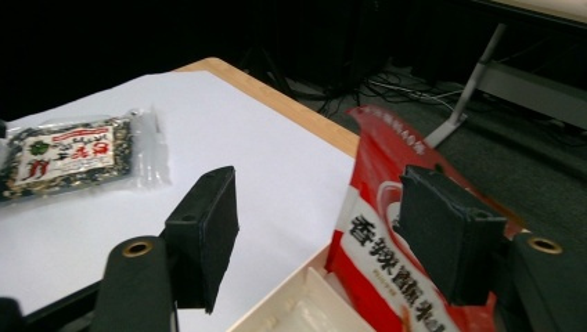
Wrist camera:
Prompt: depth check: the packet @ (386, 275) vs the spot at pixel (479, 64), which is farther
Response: The spot at pixel (479, 64)

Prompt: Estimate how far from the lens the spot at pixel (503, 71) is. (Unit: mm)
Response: 1396 millimetres

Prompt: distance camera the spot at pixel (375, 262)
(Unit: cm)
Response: 26.2 centimetres

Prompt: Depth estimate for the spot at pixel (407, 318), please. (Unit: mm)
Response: 238 millimetres

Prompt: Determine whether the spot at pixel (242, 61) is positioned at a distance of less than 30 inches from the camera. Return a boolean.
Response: False

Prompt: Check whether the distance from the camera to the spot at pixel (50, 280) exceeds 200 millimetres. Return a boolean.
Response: True

